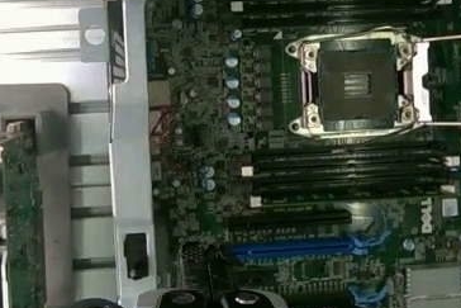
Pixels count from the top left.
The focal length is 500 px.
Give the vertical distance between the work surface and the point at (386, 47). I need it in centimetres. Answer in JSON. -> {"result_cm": 1.8}
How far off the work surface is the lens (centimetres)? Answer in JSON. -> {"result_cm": 37.6}
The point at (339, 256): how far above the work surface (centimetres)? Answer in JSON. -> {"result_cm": 1.6}
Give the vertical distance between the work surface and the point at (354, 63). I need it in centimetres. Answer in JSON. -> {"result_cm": 1.8}
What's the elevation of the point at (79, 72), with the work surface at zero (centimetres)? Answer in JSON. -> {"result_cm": 0.0}
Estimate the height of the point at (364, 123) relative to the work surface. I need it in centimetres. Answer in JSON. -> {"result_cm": 1.7}
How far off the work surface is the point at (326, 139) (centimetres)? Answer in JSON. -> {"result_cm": 1.7}
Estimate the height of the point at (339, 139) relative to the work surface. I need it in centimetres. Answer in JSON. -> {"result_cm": 1.7}
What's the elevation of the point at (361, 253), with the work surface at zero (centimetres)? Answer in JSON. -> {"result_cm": 2.9}
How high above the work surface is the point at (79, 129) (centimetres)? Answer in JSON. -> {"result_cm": 0.0}
